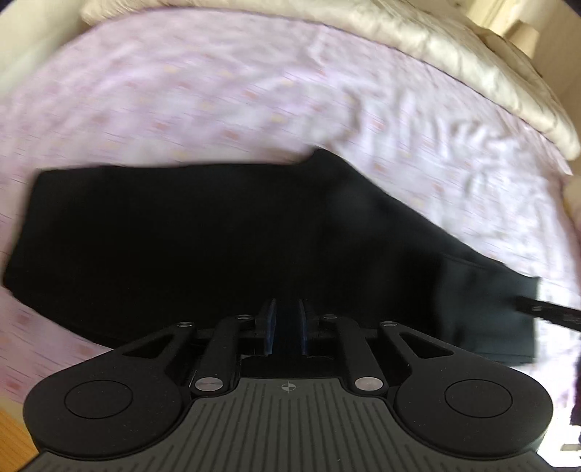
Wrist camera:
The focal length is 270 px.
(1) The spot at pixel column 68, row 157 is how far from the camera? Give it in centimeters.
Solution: 22.2 cm.
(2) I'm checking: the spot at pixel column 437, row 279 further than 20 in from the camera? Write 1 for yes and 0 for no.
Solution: 0
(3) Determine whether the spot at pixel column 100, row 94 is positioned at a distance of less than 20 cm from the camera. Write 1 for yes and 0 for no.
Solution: 0
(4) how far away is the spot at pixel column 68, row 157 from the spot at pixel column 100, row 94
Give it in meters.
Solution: 0.125 m.
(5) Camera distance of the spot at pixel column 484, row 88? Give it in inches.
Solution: 19.5 in.
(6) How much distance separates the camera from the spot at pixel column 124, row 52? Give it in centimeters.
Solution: 33.5 cm.
